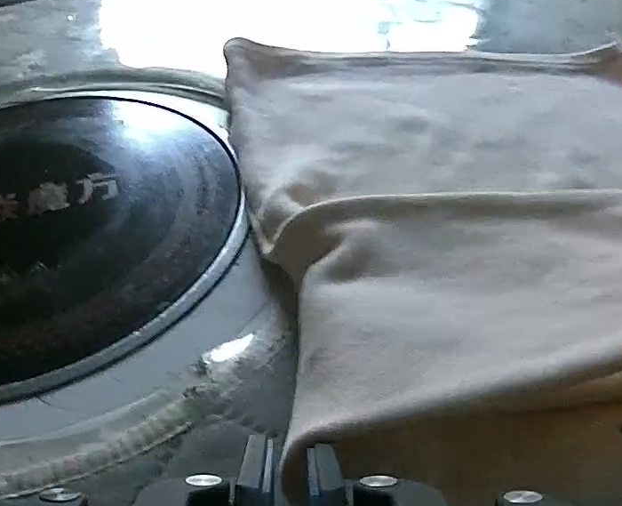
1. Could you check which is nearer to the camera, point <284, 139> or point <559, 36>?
In the depth comparison of point <284, 139> and point <559, 36>, the closer one is point <284, 139>.
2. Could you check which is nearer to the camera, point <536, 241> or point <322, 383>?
In the depth comparison of point <536, 241> and point <322, 383>, the closer one is point <322, 383>.
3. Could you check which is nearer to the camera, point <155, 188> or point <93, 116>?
In the depth comparison of point <155, 188> and point <93, 116>, the closer one is point <155, 188>.
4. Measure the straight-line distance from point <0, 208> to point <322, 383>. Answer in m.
From point <0, 208> to point <322, 383> it is 0.206 m.
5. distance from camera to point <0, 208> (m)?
Relative to the camera, point <0, 208> sits at a depth of 0.302 m.
